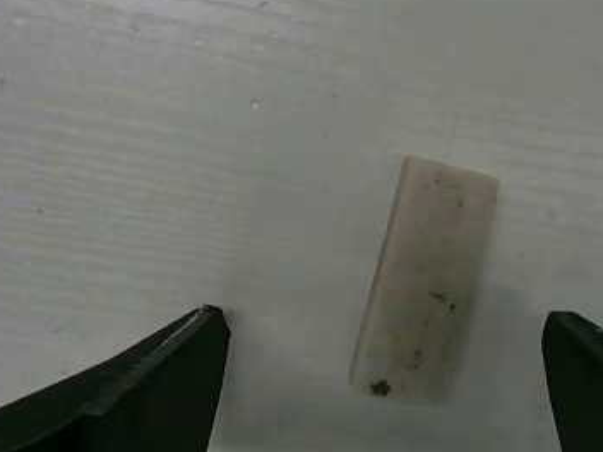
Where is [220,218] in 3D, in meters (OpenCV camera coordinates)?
(-0.018, -0.002, 0.154)

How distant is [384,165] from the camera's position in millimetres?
152

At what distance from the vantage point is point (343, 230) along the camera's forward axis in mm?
154

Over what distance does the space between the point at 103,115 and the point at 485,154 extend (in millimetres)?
85

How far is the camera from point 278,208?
0.505ft

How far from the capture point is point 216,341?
0.148 meters

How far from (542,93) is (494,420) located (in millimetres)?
79

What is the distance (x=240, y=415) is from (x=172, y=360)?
46 mm

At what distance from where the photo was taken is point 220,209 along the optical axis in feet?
0.506

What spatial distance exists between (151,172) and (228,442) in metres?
0.065

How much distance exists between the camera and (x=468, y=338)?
6.18 inches

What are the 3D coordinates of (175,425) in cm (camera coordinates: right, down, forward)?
(-2.2, 3.5, 12.1)

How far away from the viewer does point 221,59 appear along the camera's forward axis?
0.493 feet

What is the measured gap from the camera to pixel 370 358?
0.486 feet

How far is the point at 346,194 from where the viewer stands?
0.503 ft

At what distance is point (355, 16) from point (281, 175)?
3.9 cm

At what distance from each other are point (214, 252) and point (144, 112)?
0.112ft

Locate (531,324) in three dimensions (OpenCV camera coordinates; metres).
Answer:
(0.055, 0.024, 0.156)
